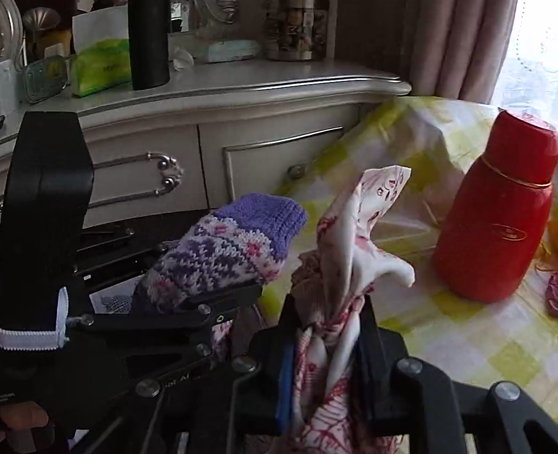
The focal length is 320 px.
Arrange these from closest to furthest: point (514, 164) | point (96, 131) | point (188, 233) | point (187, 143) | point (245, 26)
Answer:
point (188, 233) < point (514, 164) < point (96, 131) < point (187, 143) < point (245, 26)

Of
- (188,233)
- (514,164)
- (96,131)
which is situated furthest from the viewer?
(96,131)

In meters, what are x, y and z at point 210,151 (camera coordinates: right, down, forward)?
(-0.107, -0.113, 0.475)

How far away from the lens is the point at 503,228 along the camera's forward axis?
0.29 m

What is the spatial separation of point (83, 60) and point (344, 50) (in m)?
0.66

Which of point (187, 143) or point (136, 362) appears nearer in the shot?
point (136, 362)

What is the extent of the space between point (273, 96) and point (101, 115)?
0.805ft

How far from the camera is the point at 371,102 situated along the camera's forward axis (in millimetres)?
501

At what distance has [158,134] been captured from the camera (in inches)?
17.51

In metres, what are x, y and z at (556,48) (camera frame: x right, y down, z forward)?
(0.551, -0.373, 0.396)

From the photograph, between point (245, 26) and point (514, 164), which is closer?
point (514, 164)

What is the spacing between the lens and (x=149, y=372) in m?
0.12

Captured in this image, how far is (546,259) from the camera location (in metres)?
0.39

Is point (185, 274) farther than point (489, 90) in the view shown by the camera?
No

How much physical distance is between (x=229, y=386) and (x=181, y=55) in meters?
0.64

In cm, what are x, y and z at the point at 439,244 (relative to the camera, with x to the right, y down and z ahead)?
(21.2, 2.4, 38.9)

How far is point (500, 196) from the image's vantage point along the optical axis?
285 millimetres

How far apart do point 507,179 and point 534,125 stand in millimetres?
68

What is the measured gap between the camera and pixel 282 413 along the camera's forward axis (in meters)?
0.07

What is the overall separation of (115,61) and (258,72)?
0.871 ft

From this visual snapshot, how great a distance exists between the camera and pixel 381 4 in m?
0.57

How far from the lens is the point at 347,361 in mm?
93

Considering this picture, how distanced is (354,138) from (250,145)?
16.3cm
